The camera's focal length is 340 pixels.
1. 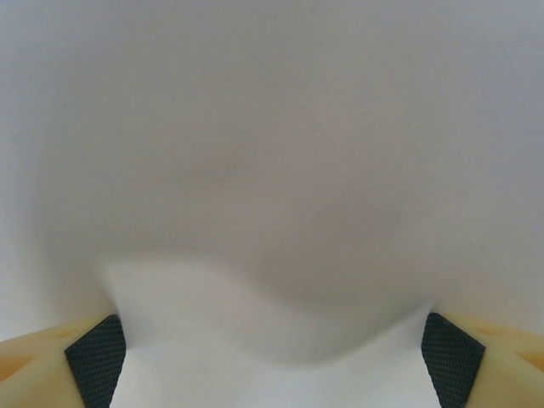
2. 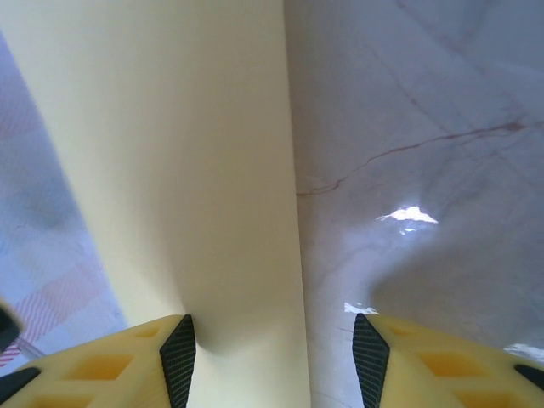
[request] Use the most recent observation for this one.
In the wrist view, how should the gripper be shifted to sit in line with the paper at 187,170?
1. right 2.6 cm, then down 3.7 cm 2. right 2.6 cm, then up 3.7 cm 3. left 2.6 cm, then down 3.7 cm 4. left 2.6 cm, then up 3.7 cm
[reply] 4. left 2.6 cm, then up 3.7 cm
